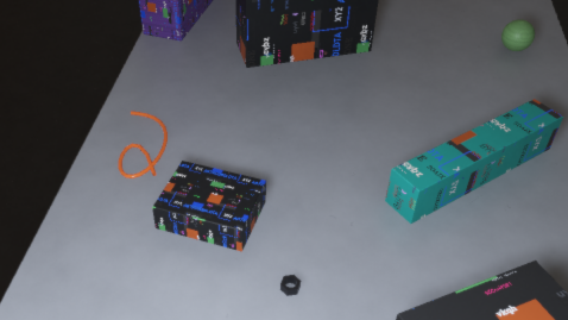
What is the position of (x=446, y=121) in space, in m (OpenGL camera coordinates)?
(0.184, 0.043, -0.745)

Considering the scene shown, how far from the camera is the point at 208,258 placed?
0.582 metres

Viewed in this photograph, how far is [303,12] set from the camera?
0.785 m

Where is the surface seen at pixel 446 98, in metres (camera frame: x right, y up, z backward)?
(0.193, 0.073, -0.779)

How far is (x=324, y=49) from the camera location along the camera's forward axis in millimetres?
829

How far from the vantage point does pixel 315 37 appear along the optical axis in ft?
2.669

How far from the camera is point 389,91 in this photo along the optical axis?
0.787 metres

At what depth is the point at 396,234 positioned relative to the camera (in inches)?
24.10

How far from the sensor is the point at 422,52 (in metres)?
0.852

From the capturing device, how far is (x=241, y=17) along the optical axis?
79.4cm

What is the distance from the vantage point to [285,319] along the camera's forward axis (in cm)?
53.6
